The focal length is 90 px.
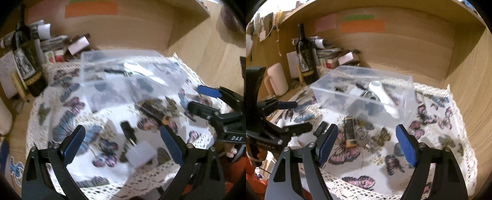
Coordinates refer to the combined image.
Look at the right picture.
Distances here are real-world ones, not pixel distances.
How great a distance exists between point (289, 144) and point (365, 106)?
20.9 cm

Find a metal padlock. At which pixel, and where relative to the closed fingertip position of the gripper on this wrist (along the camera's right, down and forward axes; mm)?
[362,137], offset (-11, 39, 67)

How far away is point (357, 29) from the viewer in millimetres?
332

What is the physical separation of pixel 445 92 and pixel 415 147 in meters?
0.366

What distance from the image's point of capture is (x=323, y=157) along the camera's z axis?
2.52 inches

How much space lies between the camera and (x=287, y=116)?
0.218m

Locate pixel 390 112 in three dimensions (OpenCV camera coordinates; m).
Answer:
(0.046, 0.020, 0.179)

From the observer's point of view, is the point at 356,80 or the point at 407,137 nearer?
the point at 407,137

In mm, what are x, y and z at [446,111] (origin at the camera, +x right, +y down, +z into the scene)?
(283, 32, 248)

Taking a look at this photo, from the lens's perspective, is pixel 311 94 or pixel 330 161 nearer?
pixel 330 161

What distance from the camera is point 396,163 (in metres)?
0.149

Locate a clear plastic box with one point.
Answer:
(406, 93)

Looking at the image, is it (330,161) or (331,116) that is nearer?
(330,161)

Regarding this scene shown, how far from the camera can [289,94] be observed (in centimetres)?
33.4

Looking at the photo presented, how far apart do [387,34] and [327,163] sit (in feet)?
1.521

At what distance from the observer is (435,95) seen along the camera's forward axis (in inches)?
11.95

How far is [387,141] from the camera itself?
0.188m

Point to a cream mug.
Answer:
(276, 78)

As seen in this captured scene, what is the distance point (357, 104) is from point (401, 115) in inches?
3.59

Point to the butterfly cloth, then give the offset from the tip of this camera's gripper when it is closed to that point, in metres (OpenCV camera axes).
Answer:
(436, 123), offset (0.201, 0.024, 0.086)

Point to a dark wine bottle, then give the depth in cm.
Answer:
(305,56), 29.2 cm

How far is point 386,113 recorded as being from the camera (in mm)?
185
